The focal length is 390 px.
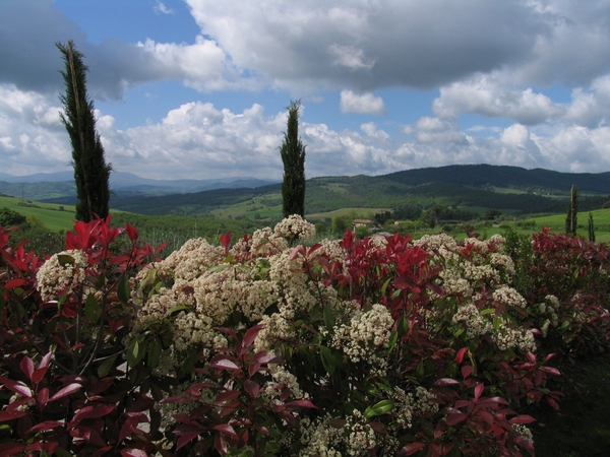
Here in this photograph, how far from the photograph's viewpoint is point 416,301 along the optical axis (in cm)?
197

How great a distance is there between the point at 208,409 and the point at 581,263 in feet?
17.7

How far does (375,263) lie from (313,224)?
47 cm

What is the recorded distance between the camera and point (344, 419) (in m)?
1.59

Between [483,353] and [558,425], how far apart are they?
201cm

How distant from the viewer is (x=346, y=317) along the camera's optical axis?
1913mm

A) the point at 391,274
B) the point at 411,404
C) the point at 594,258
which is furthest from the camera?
the point at 594,258

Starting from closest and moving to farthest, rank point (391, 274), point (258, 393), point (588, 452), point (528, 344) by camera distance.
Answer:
point (258, 393), point (528, 344), point (391, 274), point (588, 452)

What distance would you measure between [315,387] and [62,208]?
228 ft

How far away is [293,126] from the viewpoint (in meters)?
15.6

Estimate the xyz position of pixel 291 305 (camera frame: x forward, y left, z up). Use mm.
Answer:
(1786, 63, -350)

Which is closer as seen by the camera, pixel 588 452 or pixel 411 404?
pixel 411 404

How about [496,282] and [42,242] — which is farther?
[42,242]

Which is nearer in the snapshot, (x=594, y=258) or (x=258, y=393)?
(x=258, y=393)

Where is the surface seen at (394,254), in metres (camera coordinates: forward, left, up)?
(2.12, -0.49, -0.14)

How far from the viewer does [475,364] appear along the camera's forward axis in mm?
2219

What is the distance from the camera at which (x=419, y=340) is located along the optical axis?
1849 mm

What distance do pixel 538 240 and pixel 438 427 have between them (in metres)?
4.28

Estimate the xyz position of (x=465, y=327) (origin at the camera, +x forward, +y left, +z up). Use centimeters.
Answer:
(215, -88, -54)

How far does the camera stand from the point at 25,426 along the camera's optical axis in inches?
53.2

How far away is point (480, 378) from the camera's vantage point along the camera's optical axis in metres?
2.50

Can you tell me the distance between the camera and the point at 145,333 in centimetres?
161

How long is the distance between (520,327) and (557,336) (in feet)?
6.26
